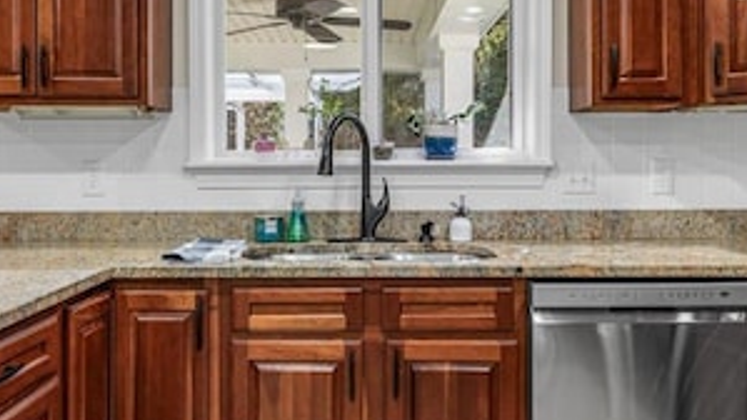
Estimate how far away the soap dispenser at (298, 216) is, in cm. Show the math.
Edge pixels: (297, 190), (297, 242)
Physical size ≈ 19.4 cm
Apparent size = 242 − 190 = 52 px
Focal length ≈ 810 px
Depth = focal length × physical size / apparent size = 810 × 19.4 / 52 = 302.2 cm
